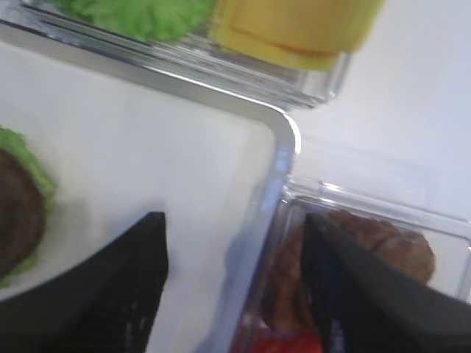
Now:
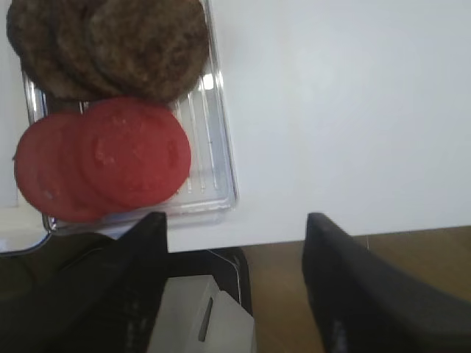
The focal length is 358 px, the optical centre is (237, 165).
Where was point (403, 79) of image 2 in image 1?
out of view
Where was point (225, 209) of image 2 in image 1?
out of view
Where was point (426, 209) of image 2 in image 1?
out of view
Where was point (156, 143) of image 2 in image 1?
out of view
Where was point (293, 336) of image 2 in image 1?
out of view
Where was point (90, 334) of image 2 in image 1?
on the gripper
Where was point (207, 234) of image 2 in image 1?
out of view
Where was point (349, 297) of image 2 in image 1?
on the gripper
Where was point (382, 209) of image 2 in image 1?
out of view
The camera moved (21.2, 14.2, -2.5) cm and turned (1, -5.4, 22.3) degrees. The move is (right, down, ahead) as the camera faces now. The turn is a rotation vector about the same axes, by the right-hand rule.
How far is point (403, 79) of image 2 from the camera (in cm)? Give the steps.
Same point in image 1: out of view, so can't triangulate
Estimated depth ~ 29.2 cm
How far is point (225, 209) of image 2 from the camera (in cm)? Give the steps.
Same point in image 1: out of view, so can't triangulate
Estimated depth ~ 29.3 cm
